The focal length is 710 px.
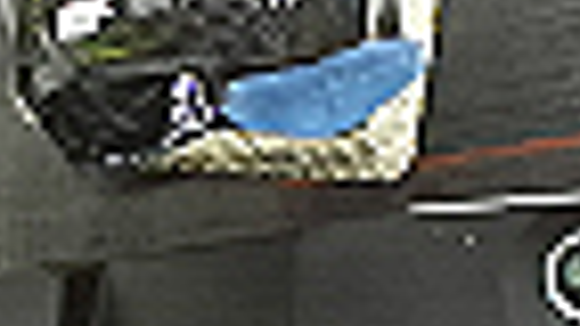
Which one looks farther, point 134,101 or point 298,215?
point 298,215

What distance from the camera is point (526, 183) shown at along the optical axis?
70.3 cm

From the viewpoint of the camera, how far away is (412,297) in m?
0.436

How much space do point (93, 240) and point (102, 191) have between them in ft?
0.201

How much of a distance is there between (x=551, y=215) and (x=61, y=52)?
1.245 ft

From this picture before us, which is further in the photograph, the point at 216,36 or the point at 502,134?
the point at 502,134

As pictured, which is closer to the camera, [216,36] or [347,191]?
[216,36]

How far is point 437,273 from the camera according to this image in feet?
1.435

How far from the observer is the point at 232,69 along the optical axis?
55.3 cm

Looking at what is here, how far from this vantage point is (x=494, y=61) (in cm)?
75.0

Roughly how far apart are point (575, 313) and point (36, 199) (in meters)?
0.680

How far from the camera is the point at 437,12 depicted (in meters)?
0.784

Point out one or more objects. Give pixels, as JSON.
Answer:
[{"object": "basket", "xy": [322, 150]}]

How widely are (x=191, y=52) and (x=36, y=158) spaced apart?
43.5 cm

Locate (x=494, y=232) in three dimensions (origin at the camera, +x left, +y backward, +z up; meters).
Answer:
(-0.119, -0.436, -0.042)

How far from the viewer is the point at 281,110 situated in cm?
54.3

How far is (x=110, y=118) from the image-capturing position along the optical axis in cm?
57.2

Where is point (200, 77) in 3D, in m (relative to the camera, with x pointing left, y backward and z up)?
(0.074, -0.579, 0.069)
